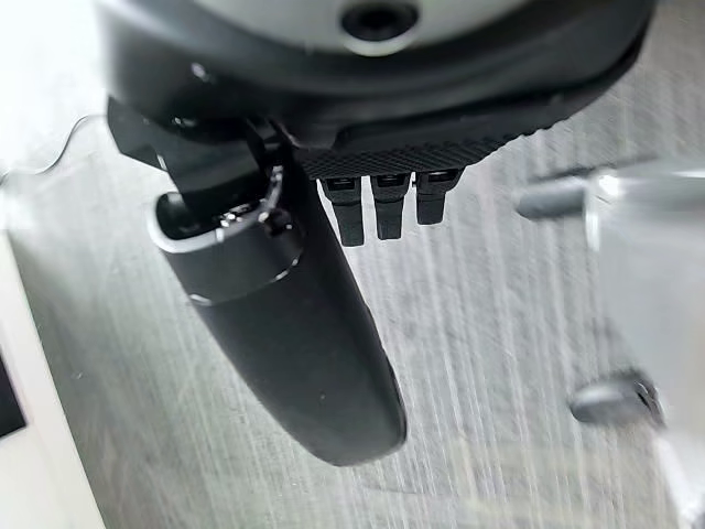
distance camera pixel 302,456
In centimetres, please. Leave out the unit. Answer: 87.3
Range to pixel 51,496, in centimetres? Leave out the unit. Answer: 113.8
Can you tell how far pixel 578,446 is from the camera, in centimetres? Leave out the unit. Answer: 59.6
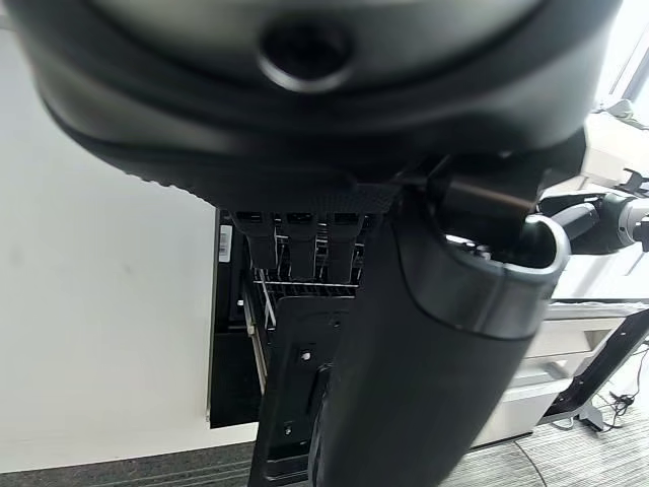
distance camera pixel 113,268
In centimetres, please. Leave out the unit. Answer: 44.2
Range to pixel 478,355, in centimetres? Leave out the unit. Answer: 6.0
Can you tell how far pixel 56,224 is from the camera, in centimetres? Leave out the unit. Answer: 38.8
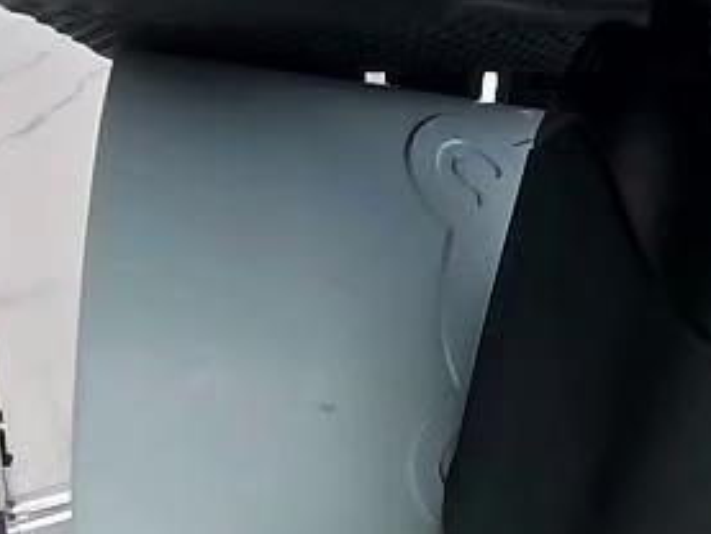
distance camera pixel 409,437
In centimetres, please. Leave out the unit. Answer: 8.9
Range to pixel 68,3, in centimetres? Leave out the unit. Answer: 6.9
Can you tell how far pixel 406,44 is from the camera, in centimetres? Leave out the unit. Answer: 8.4
